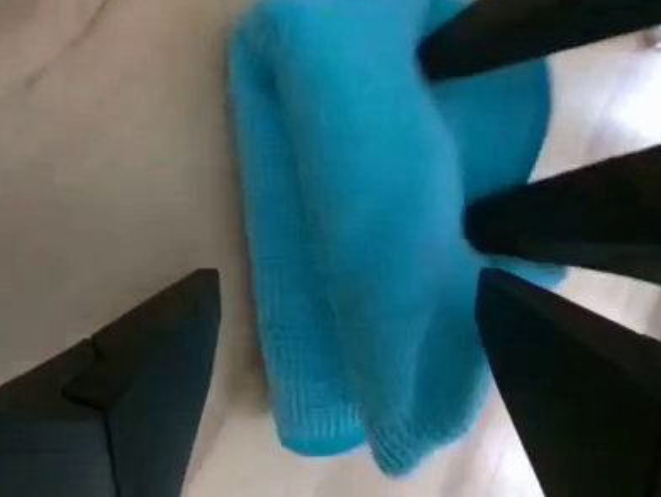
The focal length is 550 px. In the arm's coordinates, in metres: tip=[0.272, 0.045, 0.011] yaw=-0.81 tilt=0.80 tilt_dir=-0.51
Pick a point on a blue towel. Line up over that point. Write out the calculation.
Blue towel: at (372, 148)
Going straight down, the gripper lands at: (358, 288)
Offset right in the picture: about 0.003 m
Offset up in the picture: about 0.028 m
Picture right, in the arm's axes = (cos(yaw), sin(yaw)) = (cos(-0.81), sin(-0.81)) = (0.689, -0.724)
Picture up, in the arm's axes = (-sin(yaw), cos(yaw)) = (0.724, 0.689)
Move = offset right * picture right + offset up * picture up = 0.003 * (0.689, -0.724) + 0.028 * (0.724, 0.689) = (0.022, 0.017) m
Target = tip + move = (0.272, 0.045) + (0.022, 0.017) = (0.294, 0.062) m
Length of the move = sqrt(0.022^2 + 0.017^2) = 0.028 m
Already lined up (within 0.02 m)? 0.028 >= 0.02, so no
